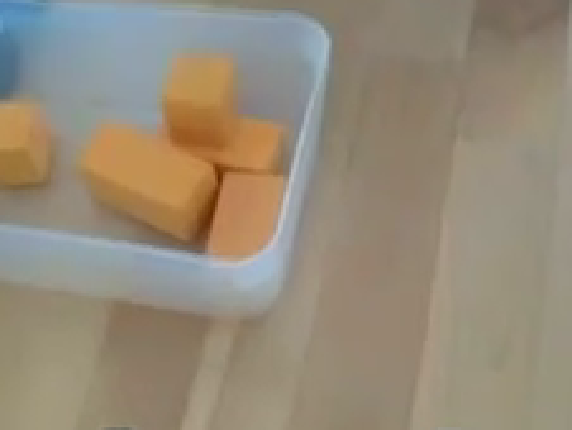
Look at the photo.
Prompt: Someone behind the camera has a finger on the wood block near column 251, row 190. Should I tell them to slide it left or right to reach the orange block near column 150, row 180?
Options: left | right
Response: left

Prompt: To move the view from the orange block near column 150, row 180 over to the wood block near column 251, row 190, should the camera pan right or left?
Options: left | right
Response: right

